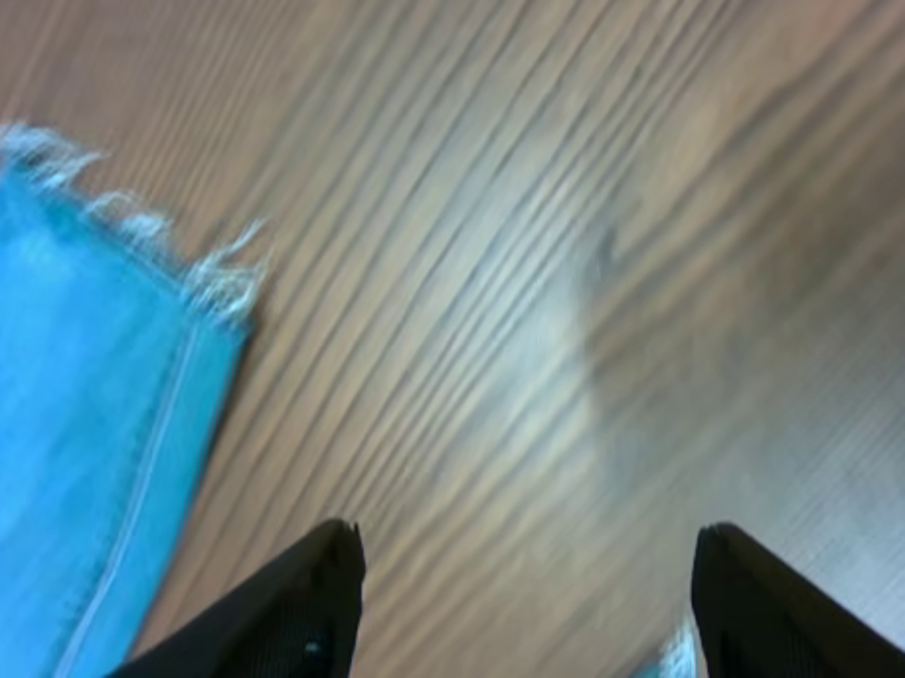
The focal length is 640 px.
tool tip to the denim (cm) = 24.1
